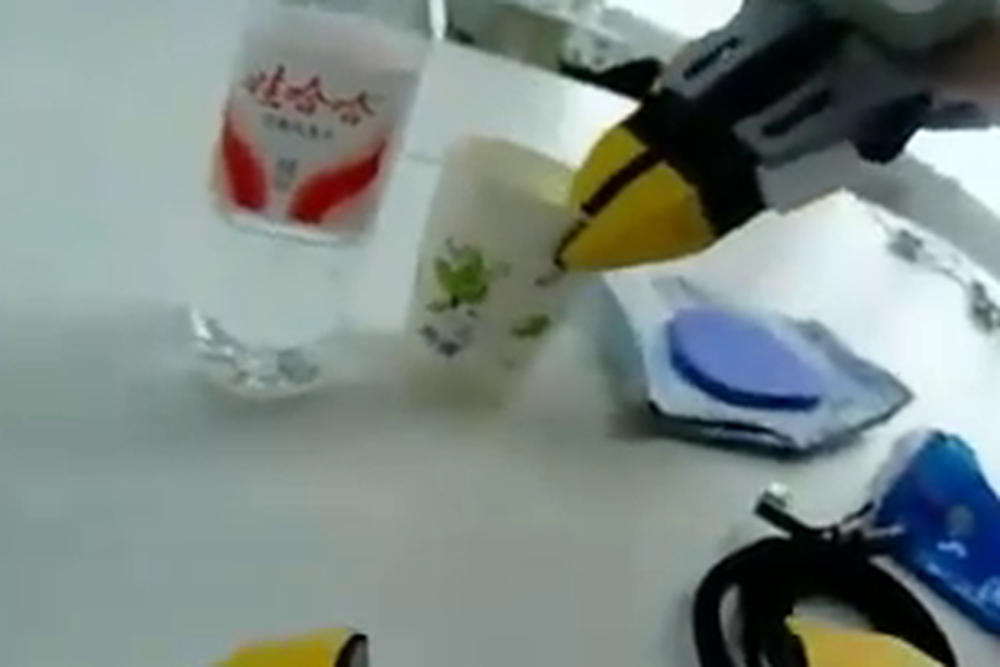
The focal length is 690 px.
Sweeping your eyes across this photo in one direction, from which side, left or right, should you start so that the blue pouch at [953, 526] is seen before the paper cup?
Right.
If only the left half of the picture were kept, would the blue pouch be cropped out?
Yes.
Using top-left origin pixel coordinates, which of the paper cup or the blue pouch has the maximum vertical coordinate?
The blue pouch.
